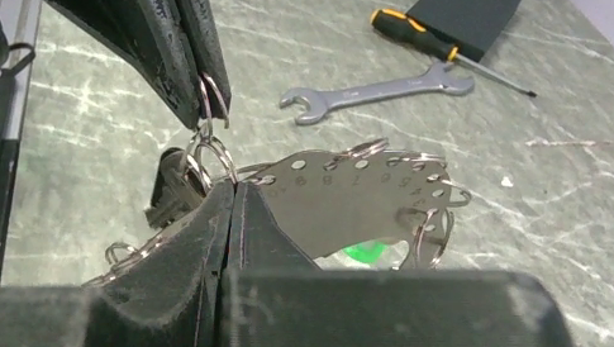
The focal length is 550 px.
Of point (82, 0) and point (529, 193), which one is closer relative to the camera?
point (82, 0)

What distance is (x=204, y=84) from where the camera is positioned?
0.15 m

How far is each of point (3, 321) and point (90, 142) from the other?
0.46 meters

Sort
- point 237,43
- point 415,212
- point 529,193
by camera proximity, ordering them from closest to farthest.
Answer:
point 415,212 → point 529,193 → point 237,43

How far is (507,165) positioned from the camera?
547 millimetres

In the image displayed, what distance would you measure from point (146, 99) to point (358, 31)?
0.27 meters

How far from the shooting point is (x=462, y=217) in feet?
1.62

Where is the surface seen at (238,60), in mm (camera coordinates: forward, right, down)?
(566, -72, -119)

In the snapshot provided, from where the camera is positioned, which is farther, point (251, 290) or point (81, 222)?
point (81, 222)

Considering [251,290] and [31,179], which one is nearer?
[251,290]

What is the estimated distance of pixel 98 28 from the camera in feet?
0.53

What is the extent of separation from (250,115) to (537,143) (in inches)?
11.53

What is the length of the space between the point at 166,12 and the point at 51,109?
15.32 inches

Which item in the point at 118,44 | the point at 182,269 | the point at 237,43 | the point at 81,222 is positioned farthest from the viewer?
the point at 237,43

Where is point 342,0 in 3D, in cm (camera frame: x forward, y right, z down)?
(67.6, 4.3, -21.6)

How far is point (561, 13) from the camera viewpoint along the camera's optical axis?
75.9cm

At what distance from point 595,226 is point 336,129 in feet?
0.81

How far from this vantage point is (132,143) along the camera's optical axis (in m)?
0.47

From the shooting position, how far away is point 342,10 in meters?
0.66

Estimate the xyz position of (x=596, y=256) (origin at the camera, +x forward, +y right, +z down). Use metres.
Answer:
(0.497, 0.247, 0.070)

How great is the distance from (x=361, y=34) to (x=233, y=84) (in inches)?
7.18

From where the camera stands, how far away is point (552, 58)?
683 mm

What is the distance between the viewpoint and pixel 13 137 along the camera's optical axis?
1.456 ft
